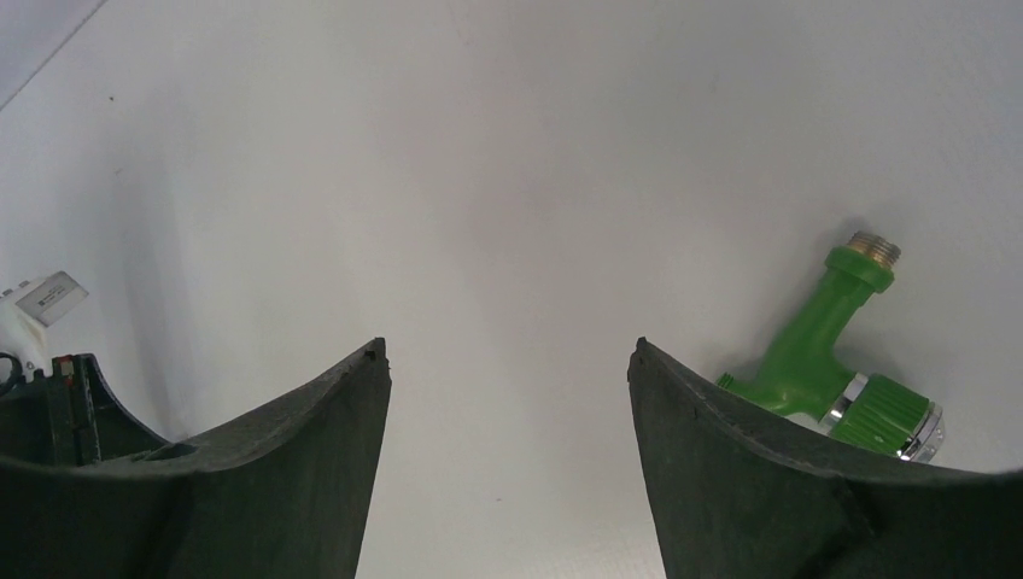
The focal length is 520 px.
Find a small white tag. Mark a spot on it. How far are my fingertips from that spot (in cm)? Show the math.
Where the fingertips would meet: pixel (510, 348), depth ≈ 14.9 cm
Small white tag: pixel (42, 302), depth ≈ 34.8 cm
Ahead = object depth - fingertip depth = 34.8 - 14.9 = 19.9 cm
Right of the fingertips ≈ -31.9 cm
Down from the fingertips ≈ -0.9 cm
Straight-line distance = √(ahead² + right² + down²) = √(19.9² + (-31.9)² + (-0.9)²) = 37.6 cm
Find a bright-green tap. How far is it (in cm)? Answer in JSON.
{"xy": [832, 362], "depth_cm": 22.8}
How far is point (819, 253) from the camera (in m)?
0.249
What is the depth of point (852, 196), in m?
0.244
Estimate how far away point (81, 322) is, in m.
0.490
